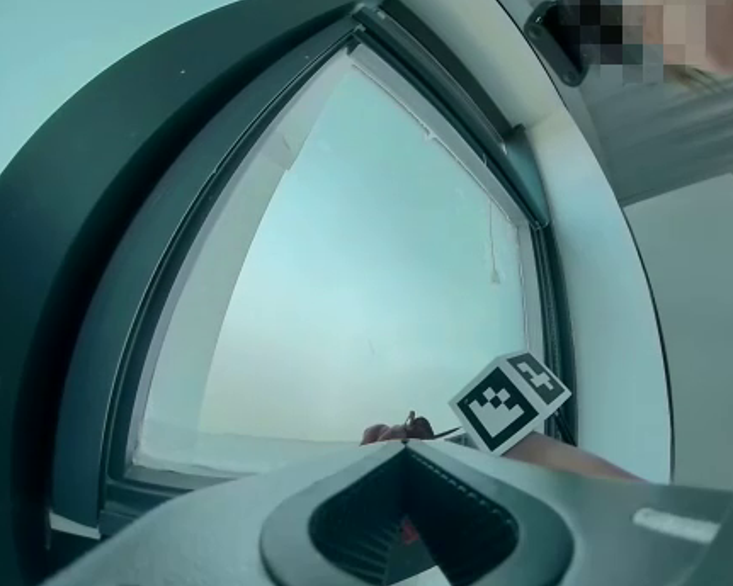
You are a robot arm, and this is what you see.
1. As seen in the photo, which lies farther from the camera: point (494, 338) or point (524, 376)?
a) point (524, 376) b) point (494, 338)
b) point (494, 338)
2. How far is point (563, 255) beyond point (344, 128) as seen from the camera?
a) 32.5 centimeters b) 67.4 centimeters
a) 32.5 centimeters
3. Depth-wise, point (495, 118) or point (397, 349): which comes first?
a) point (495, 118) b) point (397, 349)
b) point (397, 349)
